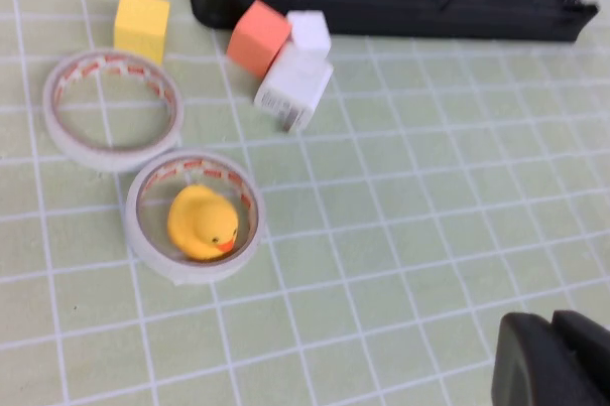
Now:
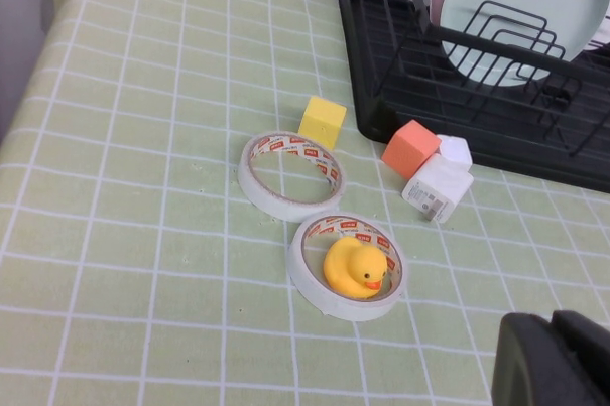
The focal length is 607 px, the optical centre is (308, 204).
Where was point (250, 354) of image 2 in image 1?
[94, 358]
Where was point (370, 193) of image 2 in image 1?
[217, 109]
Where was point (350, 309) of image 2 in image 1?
[203, 277]
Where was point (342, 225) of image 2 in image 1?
[185, 165]
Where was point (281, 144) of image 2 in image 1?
[96, 65]
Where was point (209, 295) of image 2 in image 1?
[33, 299]
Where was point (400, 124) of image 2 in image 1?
[243, 8]
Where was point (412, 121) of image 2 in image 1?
[256, 3]
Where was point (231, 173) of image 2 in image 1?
[36, 122]
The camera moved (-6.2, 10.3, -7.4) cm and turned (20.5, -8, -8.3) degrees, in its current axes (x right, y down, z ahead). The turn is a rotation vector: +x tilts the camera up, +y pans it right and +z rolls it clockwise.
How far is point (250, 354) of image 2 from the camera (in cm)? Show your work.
Match in image 1: (94, 358)
Lens distortion: small
With the camera's turn undone = (94, 358) rotated by (-20.5, 8, 8.3) degrees = (121, 577)
Shift in y = 577 − 354 = 223 px
Pixels from centre = 577 − 204 = 373 px
Depth = (focal length × move down − pixels from centre × move ahead) ÷ shift = (607 × 10.3 − 373 × (-7.4)) ÷ 223 = (6252.1 − (-2760.2)) ÷ 223 = 9012.3 ÷ 223 = 40.4 cm
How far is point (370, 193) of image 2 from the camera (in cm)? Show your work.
Match in image 1: (217, 109)
Lens distortion: small
With the camera's turn undone = (217, 109) rotated by (-20.5, 8, 8.3) degrees = (301, 322)
Shift in y = 322 − 193 = 129 px
Pixels from centre = 322 − 204 = 118 px
Depth = (focal length × move down − pixels from centre × move ahead) ÷ shift = (607 × 10.3 − 118 × (-7.4)) ÷ 129 = (6252.1 − (-873.2)) ÷ 129 = 7125.3 ÷ 129 = 55.2 cm
